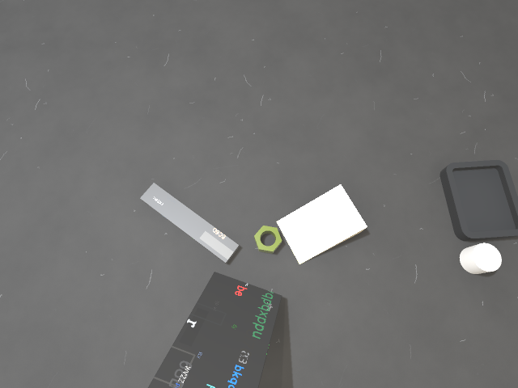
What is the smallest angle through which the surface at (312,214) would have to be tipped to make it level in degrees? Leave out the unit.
19

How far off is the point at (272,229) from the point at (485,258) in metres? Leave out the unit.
0.21

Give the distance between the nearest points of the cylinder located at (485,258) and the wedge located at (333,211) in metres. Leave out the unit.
0.11

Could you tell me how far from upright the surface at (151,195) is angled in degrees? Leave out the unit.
90

